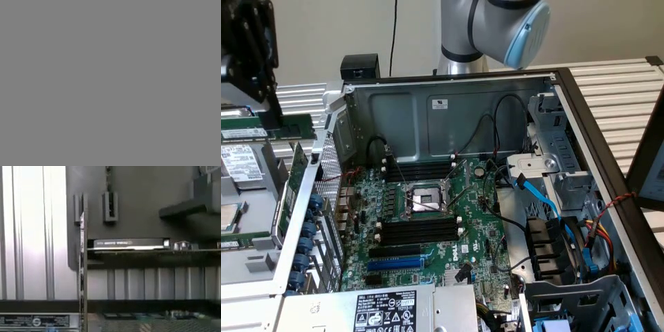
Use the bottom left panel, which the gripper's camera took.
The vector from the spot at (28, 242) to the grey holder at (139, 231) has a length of 6 inches.
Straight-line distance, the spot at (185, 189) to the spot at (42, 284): 9 inches.
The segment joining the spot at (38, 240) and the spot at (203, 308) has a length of 9 inches.
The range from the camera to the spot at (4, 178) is 15 inches.
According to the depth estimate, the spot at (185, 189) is 16 inches from the camera.
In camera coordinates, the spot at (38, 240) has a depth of 15 inches.
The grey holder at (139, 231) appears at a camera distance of 16 inches.
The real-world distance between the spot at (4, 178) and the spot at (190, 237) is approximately 10 inches.
